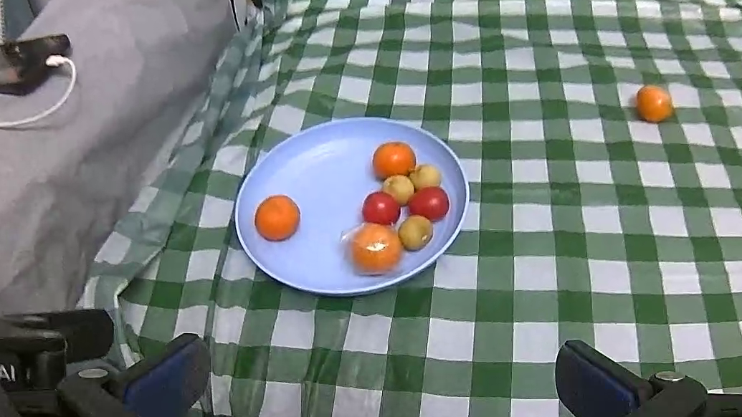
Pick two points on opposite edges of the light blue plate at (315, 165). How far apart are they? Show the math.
Physical size: about 19.5 cm
Opposite edges: (234, 217), (469, 196)
Size in the image = sqrt((469 - 234)^2 + (217 - 196)^2) = 236 px
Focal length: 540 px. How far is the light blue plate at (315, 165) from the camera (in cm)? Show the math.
Depth = focal length * physical size / size in the image = 540 * 19.5 / 236 = 44.6 cm
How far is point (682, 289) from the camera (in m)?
0.364
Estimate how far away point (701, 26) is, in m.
0.570
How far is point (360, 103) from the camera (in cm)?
55.6
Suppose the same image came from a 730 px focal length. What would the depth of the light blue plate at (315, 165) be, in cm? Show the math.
Depth = focal length * physical size / size in the image = 730 * 19.5 / 236 = 60.3 cm
